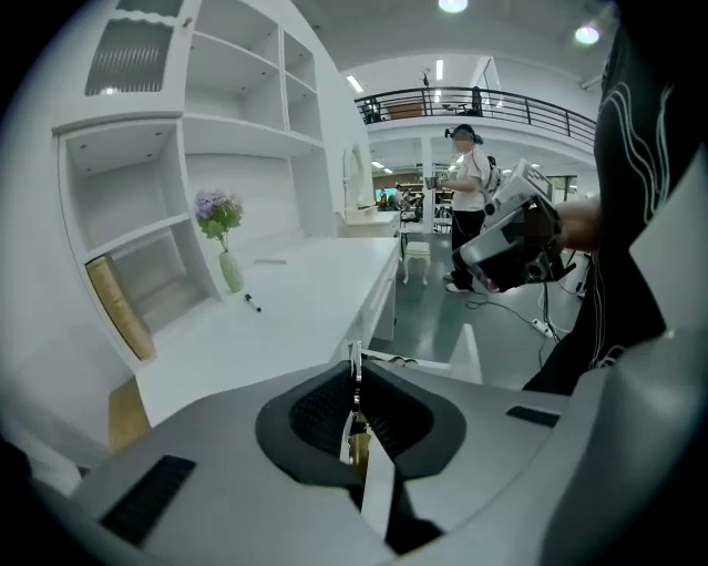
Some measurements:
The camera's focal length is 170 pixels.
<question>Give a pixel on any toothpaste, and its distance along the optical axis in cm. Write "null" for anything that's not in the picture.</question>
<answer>null</answer>
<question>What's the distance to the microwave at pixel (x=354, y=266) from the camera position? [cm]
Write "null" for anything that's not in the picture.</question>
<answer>null</answer>
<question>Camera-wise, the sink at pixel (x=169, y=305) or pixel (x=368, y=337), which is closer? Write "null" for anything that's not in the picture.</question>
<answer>null</answer>
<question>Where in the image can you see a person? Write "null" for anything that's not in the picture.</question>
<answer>(x=470, y=209)</answer>
